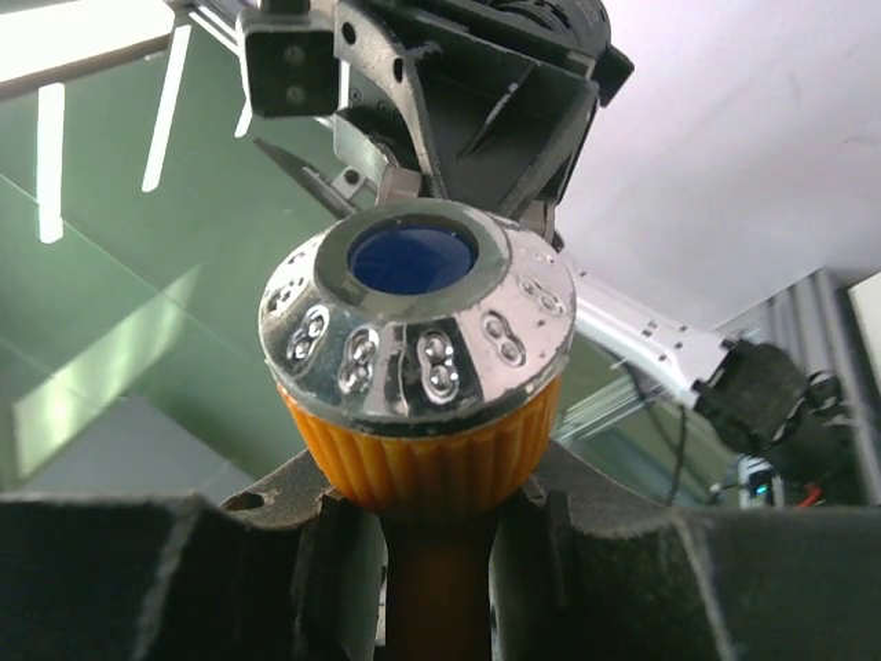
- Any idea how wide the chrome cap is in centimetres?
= 3.8
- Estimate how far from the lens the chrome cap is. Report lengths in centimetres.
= 5.6
